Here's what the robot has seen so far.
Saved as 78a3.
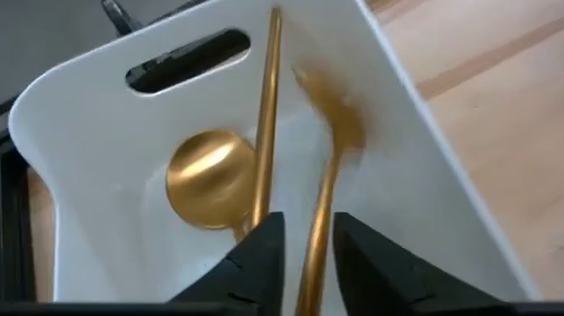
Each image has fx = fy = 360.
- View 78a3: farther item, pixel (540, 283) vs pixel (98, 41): pixel (98, 41)
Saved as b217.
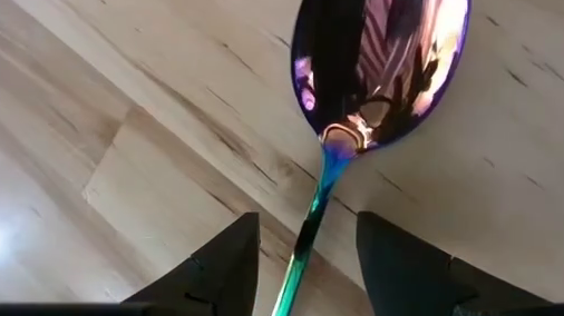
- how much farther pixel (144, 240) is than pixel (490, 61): 1.2in
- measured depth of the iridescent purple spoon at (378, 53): 3.3in
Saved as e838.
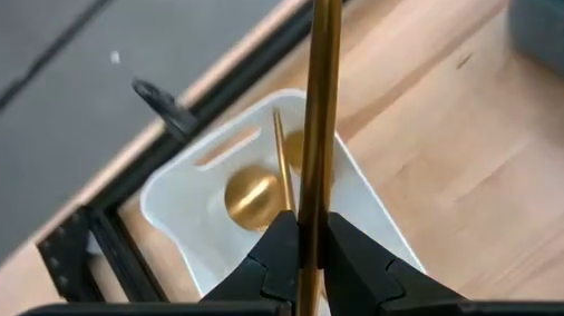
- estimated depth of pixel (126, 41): 59.0in
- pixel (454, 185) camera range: 10.6in
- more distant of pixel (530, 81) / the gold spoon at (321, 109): pixel (530, 81)
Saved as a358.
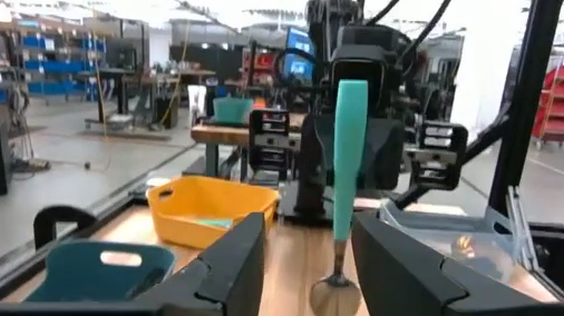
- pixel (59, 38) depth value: 201.5in
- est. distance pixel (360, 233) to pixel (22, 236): 110.2in
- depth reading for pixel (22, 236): 89.7in
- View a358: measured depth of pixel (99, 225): 24.5in
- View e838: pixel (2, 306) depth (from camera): 14.3in
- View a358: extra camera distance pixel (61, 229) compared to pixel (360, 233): 20.0in
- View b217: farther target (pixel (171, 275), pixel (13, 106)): pixel (13, 106)
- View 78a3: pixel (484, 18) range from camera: 8.1in
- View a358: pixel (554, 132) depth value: 204.1in
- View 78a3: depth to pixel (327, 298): 6.2in
